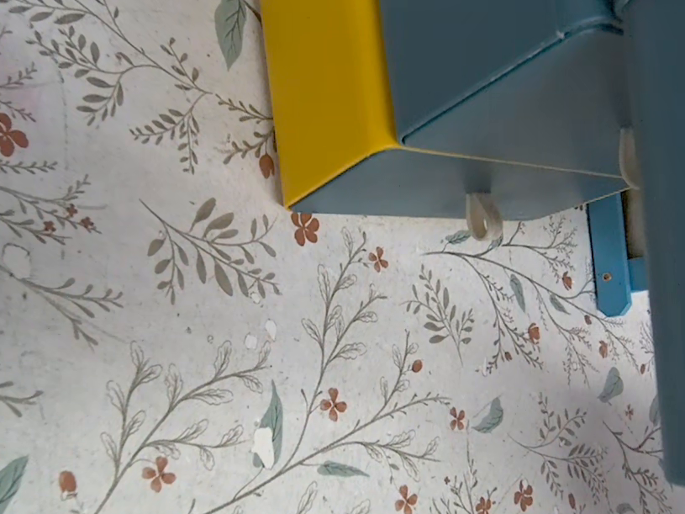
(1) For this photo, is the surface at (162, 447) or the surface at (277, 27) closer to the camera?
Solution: the surface at (162, 447)
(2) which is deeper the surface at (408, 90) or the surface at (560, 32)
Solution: the surface at (408, 90)
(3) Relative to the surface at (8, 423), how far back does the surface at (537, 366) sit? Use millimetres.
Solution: 163 mm
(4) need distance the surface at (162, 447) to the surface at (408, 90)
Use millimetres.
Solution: 150 mm
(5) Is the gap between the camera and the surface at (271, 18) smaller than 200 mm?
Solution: no
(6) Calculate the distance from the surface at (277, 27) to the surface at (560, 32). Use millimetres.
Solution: 140 mm
